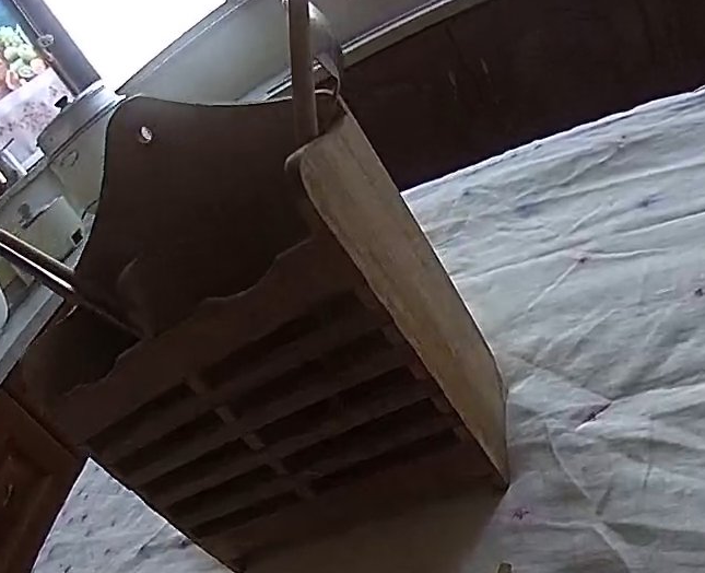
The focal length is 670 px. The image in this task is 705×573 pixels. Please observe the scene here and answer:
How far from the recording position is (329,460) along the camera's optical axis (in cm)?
23.8

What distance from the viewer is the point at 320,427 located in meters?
0.229

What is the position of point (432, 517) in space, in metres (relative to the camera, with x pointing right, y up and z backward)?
(0.029, -0.086, -0.239)

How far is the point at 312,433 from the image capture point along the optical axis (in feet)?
0.759

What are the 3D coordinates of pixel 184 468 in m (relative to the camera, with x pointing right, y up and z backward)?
(-0.068, -0.067, -0.253)

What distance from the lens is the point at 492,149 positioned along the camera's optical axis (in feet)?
4.474

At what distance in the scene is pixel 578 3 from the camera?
1.132 m

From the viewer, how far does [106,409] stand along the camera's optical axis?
0.239 m

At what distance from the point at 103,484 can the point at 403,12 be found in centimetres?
160.5

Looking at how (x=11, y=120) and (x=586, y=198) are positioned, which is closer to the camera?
(x=586, y=198)

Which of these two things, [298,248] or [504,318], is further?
[504,318]

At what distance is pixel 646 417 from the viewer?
21.6 cm

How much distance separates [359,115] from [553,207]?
1079 millimetres

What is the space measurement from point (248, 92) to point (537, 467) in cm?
197.8

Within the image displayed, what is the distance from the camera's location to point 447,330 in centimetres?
23.8

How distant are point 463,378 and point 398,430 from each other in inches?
1.18

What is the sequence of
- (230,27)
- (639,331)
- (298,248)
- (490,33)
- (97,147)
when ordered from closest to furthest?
1. (298,248)
2. (639,331)
3. (490,33)
4. (97,147)
5. (230,27)

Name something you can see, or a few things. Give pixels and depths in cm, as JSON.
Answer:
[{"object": "holder", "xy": [275, 412], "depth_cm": 22.8}]
